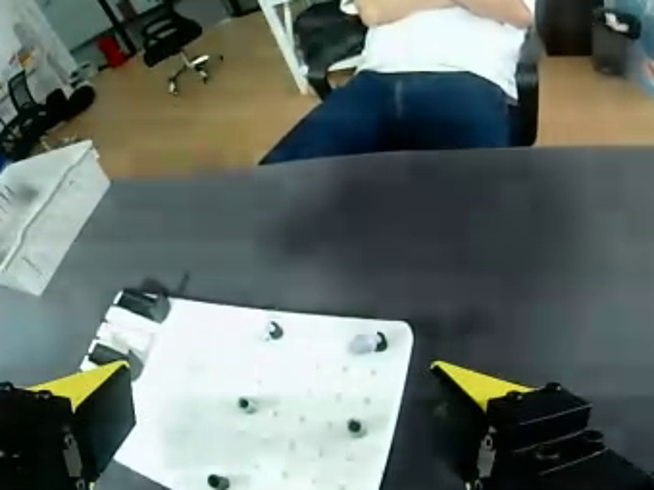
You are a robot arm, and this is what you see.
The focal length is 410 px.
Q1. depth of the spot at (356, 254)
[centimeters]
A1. 33.5 centimeters

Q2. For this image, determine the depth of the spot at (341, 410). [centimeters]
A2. 25.0 centimeters

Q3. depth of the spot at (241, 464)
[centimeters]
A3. 24.3 centimeters

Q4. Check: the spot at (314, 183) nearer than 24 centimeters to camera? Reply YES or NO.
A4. NO

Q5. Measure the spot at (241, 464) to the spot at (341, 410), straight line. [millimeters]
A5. 78 millimeters

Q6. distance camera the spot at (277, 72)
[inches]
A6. 93.6 inches

